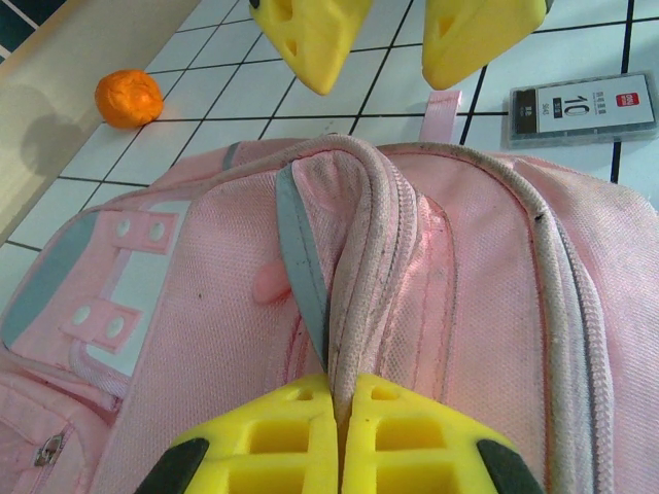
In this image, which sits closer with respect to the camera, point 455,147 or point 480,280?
point 480,280

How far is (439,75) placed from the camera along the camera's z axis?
0.120m

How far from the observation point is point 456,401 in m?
0.096

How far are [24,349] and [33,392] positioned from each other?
1.47 inches

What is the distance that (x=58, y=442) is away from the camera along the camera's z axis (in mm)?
195

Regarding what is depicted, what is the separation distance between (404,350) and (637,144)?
258mm

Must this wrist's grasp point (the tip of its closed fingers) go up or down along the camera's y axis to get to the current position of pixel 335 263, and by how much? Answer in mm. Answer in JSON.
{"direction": "up", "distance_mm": 30}

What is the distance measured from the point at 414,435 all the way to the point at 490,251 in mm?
58

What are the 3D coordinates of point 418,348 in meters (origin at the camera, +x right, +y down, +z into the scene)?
(0.023, 0.025, 0.101)

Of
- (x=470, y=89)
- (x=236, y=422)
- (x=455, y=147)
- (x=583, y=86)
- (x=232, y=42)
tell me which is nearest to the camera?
(x=236, y=422)

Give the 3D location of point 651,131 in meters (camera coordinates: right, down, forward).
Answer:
(0.206, -0.075, 0.256)

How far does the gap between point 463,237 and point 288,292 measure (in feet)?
0.199

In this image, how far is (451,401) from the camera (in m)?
0.096

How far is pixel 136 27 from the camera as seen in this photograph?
632 millimetres

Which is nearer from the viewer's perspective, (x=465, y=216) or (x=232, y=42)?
(x=465, y=216)

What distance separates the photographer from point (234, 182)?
169mm

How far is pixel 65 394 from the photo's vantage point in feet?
0.715

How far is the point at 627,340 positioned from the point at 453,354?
0.137 ft

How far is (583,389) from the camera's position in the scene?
0.088 m

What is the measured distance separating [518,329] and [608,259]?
0.035 m

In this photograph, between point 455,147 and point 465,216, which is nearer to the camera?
point 465,216

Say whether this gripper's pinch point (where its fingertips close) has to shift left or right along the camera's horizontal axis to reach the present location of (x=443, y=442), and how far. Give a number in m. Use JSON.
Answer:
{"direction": "right", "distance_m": 0.017}

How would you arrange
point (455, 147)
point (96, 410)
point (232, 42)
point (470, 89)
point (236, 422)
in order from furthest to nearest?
point (232, 42) > point (470, 89) > point (96, 410) > point (455, 147) > point (236, 422)

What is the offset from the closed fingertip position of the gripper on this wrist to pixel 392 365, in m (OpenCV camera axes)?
(0.014, -0.006, 0.005)

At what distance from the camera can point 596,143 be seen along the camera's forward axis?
27.1cm

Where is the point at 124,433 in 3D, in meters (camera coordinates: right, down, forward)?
(-0.083, 0.075, 0.165)

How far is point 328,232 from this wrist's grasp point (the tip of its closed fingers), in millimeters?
44
